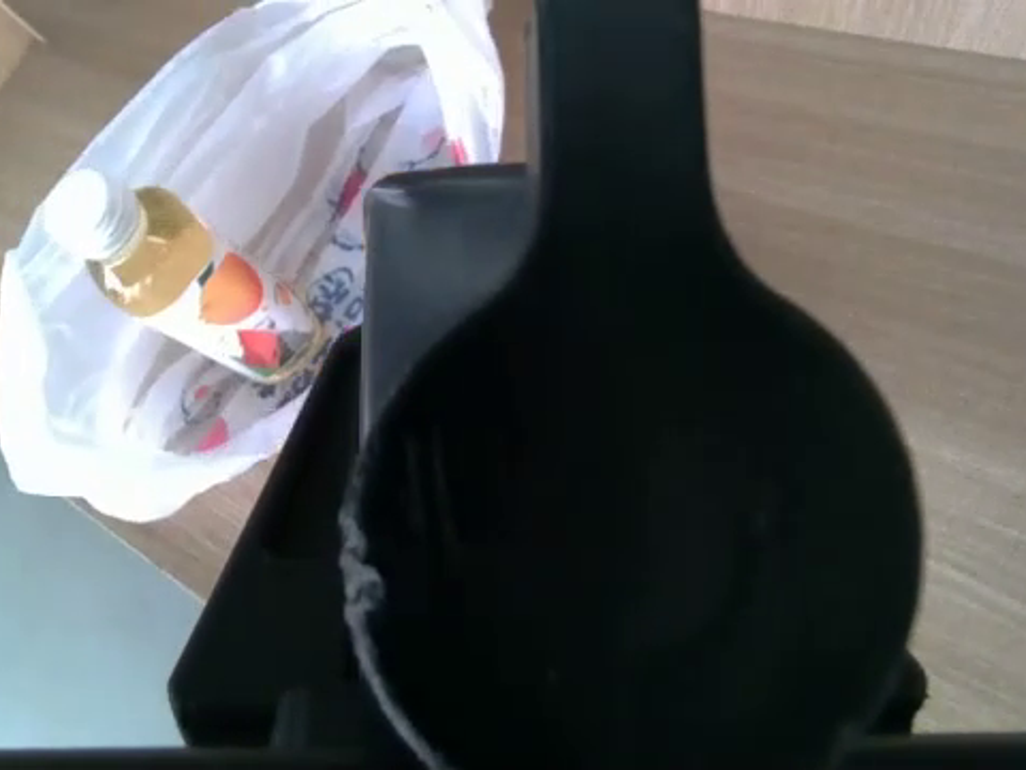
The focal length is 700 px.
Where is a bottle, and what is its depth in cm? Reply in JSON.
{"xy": [169, 276], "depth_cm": 34.8}
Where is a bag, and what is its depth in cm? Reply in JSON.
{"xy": [323, 95], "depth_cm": 48.4}
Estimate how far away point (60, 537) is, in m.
1.43
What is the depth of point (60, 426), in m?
0.42
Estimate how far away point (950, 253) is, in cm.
36.6
